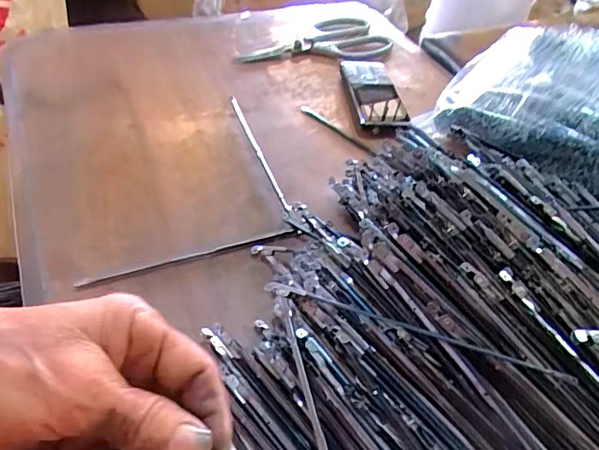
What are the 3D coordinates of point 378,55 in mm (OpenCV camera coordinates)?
(99, -213, 617)

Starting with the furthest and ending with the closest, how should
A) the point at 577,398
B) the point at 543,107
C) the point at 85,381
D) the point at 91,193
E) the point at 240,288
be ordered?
the point at 543,107 → the point at 91,193 → the point at 240,288 → the point at 577,398 → the point at 85,381

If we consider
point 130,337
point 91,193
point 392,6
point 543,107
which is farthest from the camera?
point 392,6

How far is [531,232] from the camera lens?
0.286 meters

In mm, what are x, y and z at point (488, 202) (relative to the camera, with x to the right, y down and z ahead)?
(112, -13, 293)

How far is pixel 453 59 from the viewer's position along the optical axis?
2.039 ft

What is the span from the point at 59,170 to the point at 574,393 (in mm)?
403

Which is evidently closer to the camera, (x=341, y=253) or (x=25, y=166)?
(x=341, y=253)

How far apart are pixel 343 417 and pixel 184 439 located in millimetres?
100

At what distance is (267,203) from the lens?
40.7 centimetres

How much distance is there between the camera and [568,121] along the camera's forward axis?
42.3 centimetres

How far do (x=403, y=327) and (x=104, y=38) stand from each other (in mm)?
494

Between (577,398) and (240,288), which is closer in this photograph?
(577,398)

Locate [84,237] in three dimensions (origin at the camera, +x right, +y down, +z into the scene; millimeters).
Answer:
(-162, 9, 372)

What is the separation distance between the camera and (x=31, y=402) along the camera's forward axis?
0.565ft

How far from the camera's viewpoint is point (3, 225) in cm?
90.0

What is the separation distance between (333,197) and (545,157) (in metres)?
0.198

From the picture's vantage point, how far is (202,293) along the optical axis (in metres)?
0.347

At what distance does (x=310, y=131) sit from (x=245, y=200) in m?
0.121

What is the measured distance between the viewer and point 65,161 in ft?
1.394

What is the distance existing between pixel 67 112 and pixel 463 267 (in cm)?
39.3

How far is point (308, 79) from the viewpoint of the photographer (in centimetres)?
55.2

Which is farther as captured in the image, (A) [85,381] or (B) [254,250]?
(B) [254,250]
